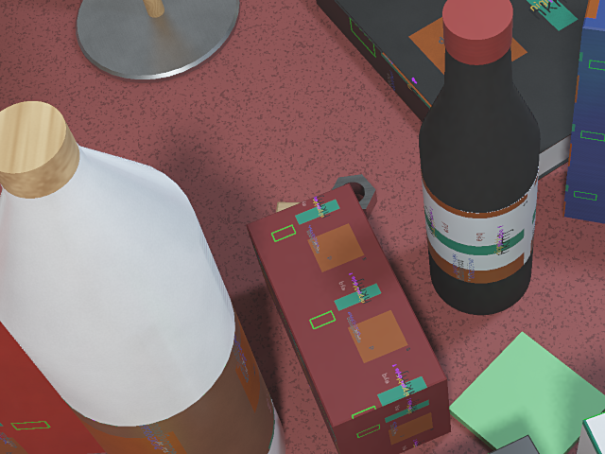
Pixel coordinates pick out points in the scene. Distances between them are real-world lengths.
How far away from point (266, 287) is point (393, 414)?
0.146 m

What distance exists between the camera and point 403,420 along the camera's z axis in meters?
0.607

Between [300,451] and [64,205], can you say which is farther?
[300,451]

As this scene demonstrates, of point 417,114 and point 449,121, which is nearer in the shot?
point 449,121

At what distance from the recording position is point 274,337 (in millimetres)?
693

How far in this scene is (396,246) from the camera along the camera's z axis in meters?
0.713

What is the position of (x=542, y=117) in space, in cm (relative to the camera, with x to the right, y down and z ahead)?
(14.6, -6.7, 71.0)

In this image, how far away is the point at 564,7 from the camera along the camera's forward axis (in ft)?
2.466

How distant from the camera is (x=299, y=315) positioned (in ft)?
2.013

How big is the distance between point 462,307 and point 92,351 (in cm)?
29.4

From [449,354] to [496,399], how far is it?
0.134ft

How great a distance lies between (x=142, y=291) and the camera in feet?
1.432

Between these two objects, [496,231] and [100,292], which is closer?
[100,292]

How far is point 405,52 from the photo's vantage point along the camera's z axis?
0.750 meters

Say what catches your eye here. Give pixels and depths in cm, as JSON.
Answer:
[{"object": "bottle", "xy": [122, 298], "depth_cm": 43.3}]

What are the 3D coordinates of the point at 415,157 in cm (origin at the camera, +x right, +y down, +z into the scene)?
(7.2, -4.4, 74.4)

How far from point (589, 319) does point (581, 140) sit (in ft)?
0.351

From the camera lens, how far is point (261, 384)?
58.8 cm
